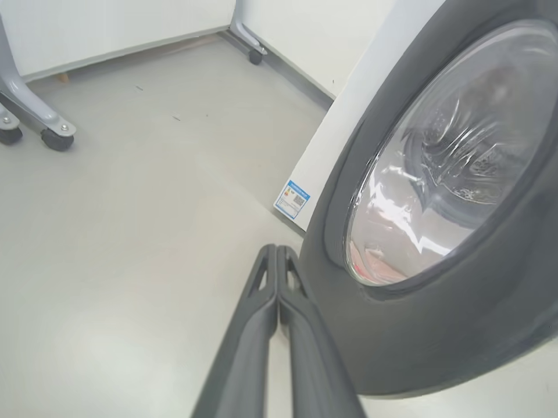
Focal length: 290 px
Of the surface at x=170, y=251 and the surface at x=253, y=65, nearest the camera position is the surface at x=170, y=251.
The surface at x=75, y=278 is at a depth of 43.3 centimeters.
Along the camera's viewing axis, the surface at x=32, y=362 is 35.8 centimeters out.
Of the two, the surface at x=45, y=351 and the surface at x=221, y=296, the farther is the surface at x=221, y=296.
